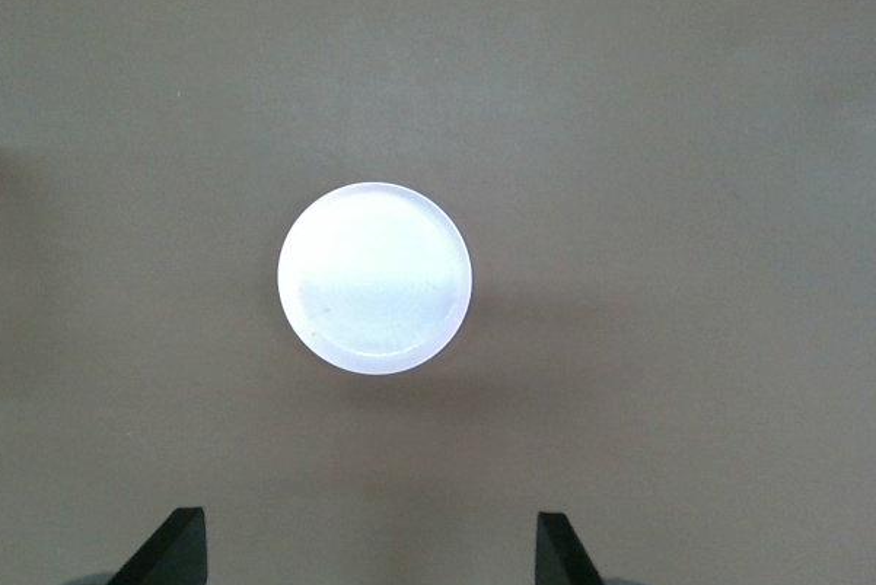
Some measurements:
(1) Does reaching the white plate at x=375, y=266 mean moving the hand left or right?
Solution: left
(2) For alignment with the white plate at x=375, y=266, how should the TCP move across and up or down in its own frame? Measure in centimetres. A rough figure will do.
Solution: 2 cm left; 7 cm up
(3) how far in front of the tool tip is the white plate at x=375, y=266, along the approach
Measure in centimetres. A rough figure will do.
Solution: 39 cm
